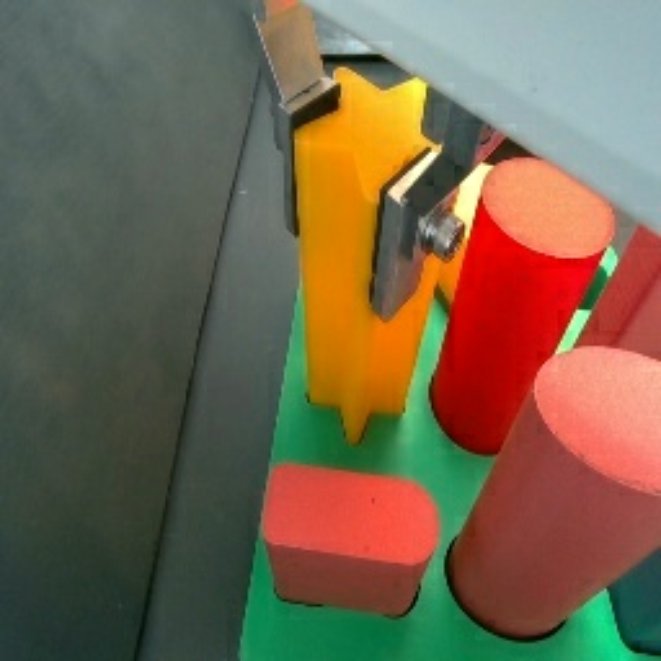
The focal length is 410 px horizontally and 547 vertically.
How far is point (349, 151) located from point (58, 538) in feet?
0.64

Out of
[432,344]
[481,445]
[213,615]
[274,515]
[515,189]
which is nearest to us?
[274,515]

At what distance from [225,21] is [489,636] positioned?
56.7 cm

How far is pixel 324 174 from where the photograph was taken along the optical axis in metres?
0.13

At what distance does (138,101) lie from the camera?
13.51 inches

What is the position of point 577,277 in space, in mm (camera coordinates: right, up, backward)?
(92, 15, -145)

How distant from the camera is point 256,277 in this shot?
0.36 meters

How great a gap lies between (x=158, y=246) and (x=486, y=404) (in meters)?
0.25

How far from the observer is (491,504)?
0.463ft

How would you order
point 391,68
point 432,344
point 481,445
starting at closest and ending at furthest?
point 481,445 → point 432,344 → point 391,68

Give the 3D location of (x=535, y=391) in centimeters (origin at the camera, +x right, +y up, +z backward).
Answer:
(5.9, -1.2, -11.2)

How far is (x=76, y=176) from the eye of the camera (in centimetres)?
27.2

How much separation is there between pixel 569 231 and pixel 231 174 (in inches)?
13.45

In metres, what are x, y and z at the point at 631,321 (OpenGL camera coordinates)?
(0.143, 0.004, -0.186)

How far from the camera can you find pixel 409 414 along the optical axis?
0.745ft

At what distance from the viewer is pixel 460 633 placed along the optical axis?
158mm

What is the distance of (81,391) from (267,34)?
189 mm

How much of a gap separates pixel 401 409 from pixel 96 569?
0.561ft

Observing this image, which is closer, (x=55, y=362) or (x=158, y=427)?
(x=55, y=362)

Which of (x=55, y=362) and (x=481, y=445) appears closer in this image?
(x=481, y=445)

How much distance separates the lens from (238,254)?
37.1 centimetres

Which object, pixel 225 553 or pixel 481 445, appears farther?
pixel 225 553

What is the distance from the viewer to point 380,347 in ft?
0.58
